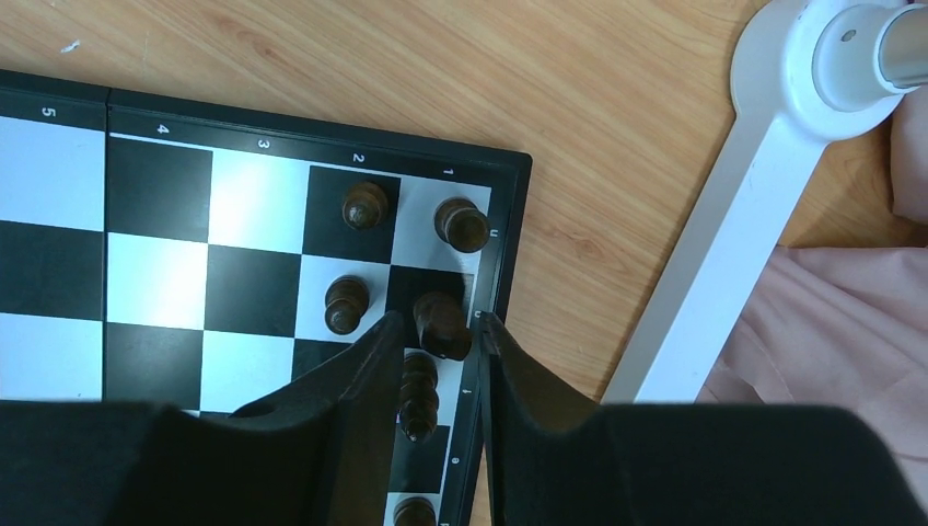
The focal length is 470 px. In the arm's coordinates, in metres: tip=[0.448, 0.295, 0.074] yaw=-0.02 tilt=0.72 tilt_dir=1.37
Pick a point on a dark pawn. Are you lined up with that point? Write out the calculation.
Dark pawn: pixel (462, 225)
Spot straight below the gripper: (438, 315)
Error right in the image ≈ 0.006 m
Error up in the image ≈ 0.031 m
Image right, in the arm's axes = (cos(yaw), sin(yaw)) = (cos(-0.02), sin(-0.02)) = (1.000, -0.020)
Image up, in the arm's axes = (-sin(yaw), cos(yaw)) = (0.020, 1.000)
Move = error right × image right + error up × image up = 0.006 × (1.000, -0.020) + 0.031 × (0.020, 1.000) = (0.007, 0.031) m
Goal = tip + move = (0.448, 0.295) + (0.007, 0.031) = (0.455, 0.326) m
Length of the move = √(0.007² + 0.031²) = 0.032 m
Lined up (within 0.02 m)? 0.032 ≥ 0.02, so no
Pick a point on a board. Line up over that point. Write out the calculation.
Board: pixel (178, 241)
Spot straight below the gripper: (438, 315)
Error right in the image ≈ -0.086 m
Error up in the image ≈ 0.023 m
Image right, in the arm's axes = (cos(yaw), sin(yaw)) = (cos(-0.02), sin(-0.02)) = (1.000, -0.020)
Image up, in the arm's axes = (-sin(yaw), cos(yaw)) = (0.020, 1.000)
Move = error right × image right + error up × image up = -0.086 × (1.000, -0.020) + 0.023 × (0.020, 1.000) = (-0.086, 0.025) m
Goal = tip + move = (0.448, 0.295) + (-0.086, 0.025) = (0.362, 0.320) m
Length of the move = √((-0.086)² + 0.025²) = 0.090 m
Already lined up (within 0.02 m)? 0.090 ≥ 0.02, so no
